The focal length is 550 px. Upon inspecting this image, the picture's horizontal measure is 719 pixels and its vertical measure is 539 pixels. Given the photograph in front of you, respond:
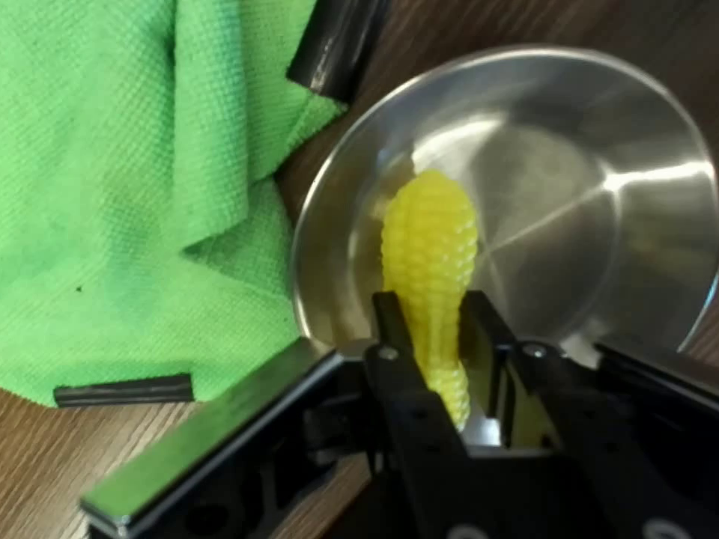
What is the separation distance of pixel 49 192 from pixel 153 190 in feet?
0.159

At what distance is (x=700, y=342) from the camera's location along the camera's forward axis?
223 millimetres

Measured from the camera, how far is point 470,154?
18.4 centimetres

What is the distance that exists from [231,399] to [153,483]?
0.083ft

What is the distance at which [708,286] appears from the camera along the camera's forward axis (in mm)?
192

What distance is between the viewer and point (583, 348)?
212 mm

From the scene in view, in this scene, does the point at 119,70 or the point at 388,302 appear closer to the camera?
the point at 119,70

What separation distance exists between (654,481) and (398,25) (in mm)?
142

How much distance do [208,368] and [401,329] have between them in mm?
93

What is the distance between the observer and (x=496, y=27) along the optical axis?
0.566ft

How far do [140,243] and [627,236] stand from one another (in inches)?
6.55

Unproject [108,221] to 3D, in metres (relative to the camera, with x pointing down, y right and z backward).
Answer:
(-0.014, -0.073, -0.157)

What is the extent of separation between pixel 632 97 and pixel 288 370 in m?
0.131

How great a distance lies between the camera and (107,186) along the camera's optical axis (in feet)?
0.500

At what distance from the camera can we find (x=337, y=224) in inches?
7.09

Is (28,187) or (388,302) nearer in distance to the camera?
(388,302)

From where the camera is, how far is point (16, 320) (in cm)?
18.4

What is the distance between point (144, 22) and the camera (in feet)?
0.440

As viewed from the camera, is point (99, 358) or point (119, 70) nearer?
point (119, 70)

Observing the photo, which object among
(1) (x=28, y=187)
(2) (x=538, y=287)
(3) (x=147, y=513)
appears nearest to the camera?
(3) (x=147, y=513)

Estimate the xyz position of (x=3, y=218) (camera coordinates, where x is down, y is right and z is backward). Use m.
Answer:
(-0.017, -0.120, -0.183)

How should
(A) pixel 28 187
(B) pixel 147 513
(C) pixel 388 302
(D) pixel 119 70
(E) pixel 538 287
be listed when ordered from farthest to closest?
1. (E) pixel 538 287
2. (A) pixel 28 187
3. (C) pixel 388 302
4. (D) pixel 119 70
5. (B) pixel 147 513

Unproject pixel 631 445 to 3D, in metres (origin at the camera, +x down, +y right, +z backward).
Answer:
(0.029, 0.045, -0.092)
